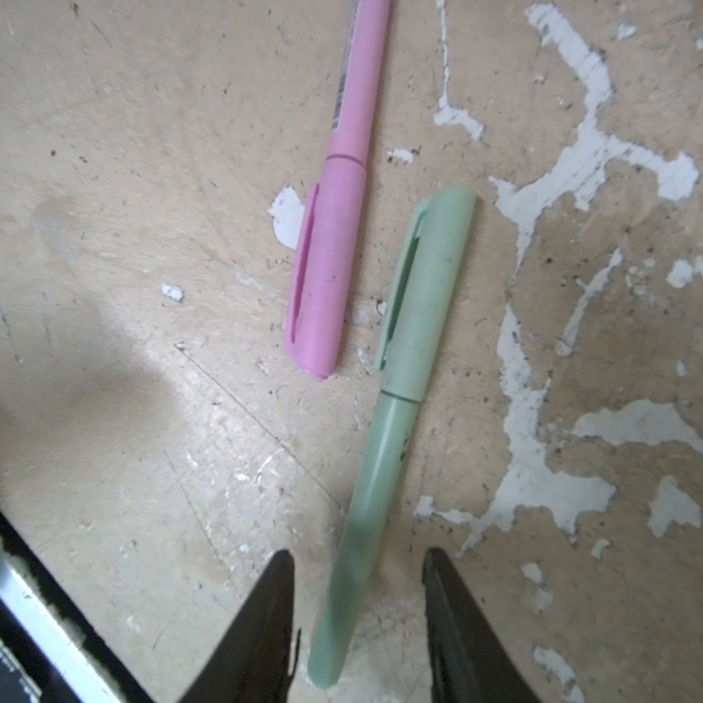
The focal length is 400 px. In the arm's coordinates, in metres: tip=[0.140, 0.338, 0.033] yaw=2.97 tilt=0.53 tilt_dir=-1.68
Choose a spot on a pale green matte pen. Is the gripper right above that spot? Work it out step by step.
Pale green matte pen: at (379, 475)
Where the gripper would land: (359, 549)
Offset right in the image: about 0.006 m
Offset up in the image: about 0.019 m
Image right, in the arm's axes = (cos(yaw), sin(yaw)) = (cos(2.97), sin(2.97)) = (-0.985, 0.171)
Image up, in the arm's axes = (-sin(yaw), cos(yaw)) = (-0.171, -0.985)
Move = offset right * image right + offset up * image up = 0.006 * (-0.985, 0.171) + 0.019 * (-0.171, -0.985) = (-0.009, -0.018) m
Target = tip + move = (0.140, 0.338) + (-0.009, -0.018) = (0.131, 0.320) m
Distance to move = sqrt((-0.009)^2 + (-0.018)^2) = 0.02012 m
Lined up (within 0.02 m)? 0.02012 >= 0.02, so no
